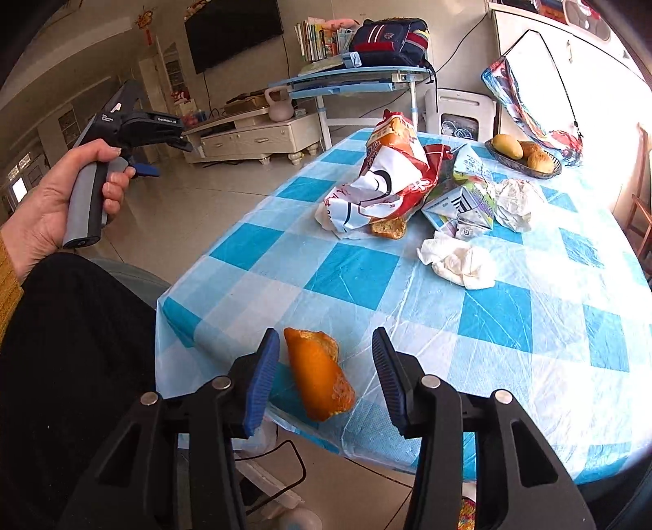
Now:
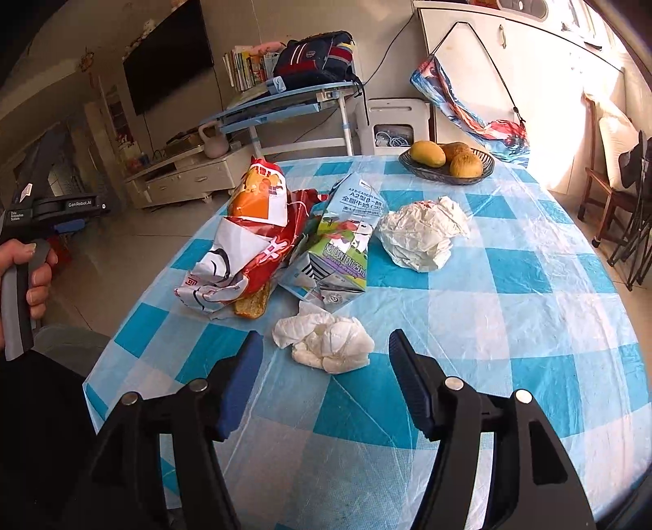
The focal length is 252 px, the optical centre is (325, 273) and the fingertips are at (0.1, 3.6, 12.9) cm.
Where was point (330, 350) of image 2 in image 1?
[469, 269]
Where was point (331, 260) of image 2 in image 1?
[476, 197]
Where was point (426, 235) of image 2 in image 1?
[524, 203]
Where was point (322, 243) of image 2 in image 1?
[469, 183]
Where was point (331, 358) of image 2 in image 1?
[468, 276]
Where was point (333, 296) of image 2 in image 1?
[466, 230]
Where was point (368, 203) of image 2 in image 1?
[482, 169]
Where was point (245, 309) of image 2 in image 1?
[384, 230]
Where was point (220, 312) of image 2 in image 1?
[356, 231]
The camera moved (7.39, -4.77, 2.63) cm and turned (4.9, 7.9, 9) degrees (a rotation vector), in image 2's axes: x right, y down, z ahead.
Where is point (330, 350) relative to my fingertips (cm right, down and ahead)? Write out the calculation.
Same point in image 1: (469, 269)
Lens distortion: too large to triangulate
Depth ≈ 13.9 cm
Right of the camera ≈ 0.2 cm
Down from the camera ≈ 4.4 cm
Offset = (right, down, depth) − fingertips = (0.2, 4.4, 13.9) − (0.1, 3.6, 12.9) = (0.1, 0.8, 1.0) cm
Between the fingers? maybe
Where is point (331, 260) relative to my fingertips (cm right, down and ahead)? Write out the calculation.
Same point in image 1: (476, 197)
Lens distortion: too large to triangulate
Depth ≈ 14.3 cm
Right of the camera = (x − centre x) × depth / focal length = (331 − 325) × 14.3 / 252 = 0.3 cm
Down from the camera = (y − centre y) × depth / focal length = (260 − 273) × 14.3 / 252 = -0.7 cm
Offset = (right, down, depth) − fingertips = (0.3, -0.7, 14.3) − (0.1, 3.6, 12.9) = (0.2, -4.3, 1.4) cm
Between the fingers? no
